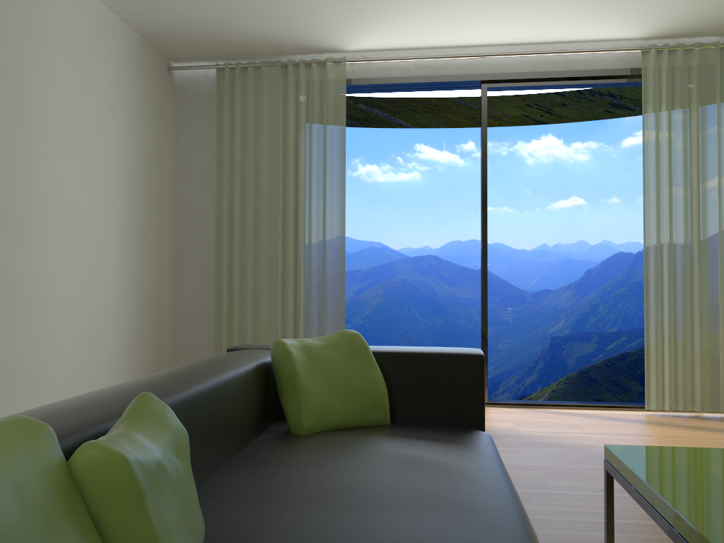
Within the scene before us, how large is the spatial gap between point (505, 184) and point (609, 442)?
7707 mm

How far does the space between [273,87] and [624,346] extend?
25.2ft

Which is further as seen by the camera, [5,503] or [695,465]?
[695,465]

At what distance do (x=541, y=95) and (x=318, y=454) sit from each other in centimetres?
1006

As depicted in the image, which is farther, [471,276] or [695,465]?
[471,276]

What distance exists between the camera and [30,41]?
3.22 m

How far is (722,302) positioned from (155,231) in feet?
13.3

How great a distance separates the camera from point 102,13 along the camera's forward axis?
3915 mm

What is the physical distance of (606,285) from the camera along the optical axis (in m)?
10.2

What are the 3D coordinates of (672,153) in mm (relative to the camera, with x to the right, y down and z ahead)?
(2195, -831, 4429)

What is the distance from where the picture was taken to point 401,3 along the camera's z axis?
3.90 m

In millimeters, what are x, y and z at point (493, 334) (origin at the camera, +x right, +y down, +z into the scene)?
(2253, 1081, 10712)

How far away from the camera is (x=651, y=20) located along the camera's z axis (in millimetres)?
4127

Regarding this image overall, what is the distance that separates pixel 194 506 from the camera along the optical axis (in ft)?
3.60

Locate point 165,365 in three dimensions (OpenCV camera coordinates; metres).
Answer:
(-1.51, 0.72, 4.81)

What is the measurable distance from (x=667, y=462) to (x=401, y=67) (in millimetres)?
3652

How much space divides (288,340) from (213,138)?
3.15 meters

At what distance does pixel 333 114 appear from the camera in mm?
4702

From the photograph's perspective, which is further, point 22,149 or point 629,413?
point 629,413

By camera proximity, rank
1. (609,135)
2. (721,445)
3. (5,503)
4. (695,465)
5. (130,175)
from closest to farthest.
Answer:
(5,503) → (695,465) → (721,445) → (130,175) → (609,135)

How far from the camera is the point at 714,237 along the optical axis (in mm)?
4343

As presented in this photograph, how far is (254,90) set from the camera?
479cm

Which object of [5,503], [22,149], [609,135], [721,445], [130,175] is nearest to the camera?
[5,503]
